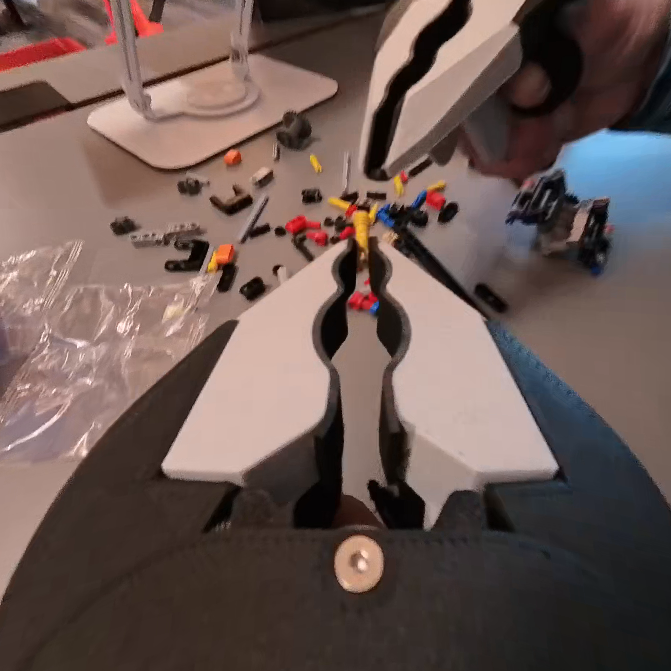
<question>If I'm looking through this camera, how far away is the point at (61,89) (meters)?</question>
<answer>0.453 m</answer>
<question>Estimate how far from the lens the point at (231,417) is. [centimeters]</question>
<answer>7.6 cm</answer>
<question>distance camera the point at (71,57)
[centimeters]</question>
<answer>51.2 cm</answer>
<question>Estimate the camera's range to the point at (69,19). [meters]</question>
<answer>3.000 m</answer>
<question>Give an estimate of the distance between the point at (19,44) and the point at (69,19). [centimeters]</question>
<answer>52.2 cm</answer>
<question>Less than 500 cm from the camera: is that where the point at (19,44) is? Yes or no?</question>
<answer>Yes</answer>
